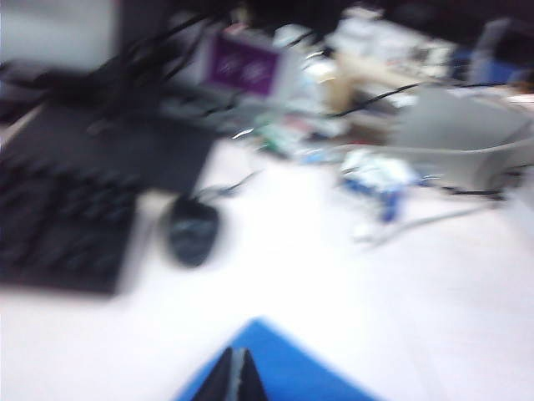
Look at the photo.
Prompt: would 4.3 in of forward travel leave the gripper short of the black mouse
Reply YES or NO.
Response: YES

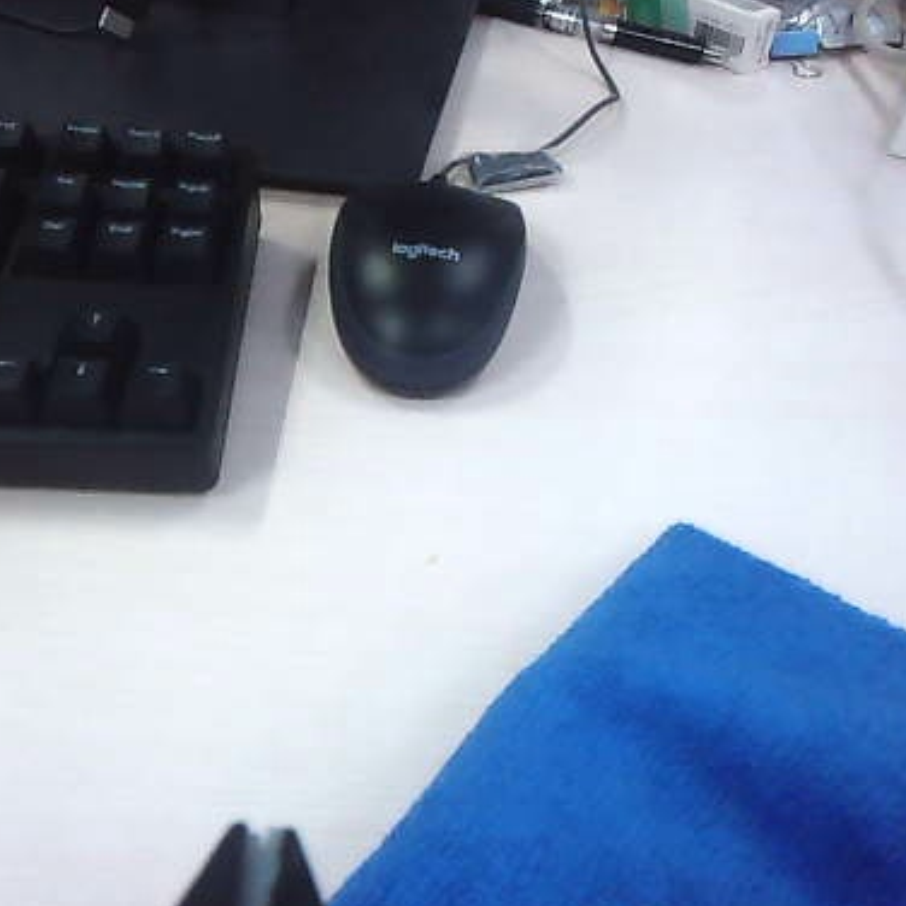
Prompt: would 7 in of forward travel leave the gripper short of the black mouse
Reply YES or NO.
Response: YES

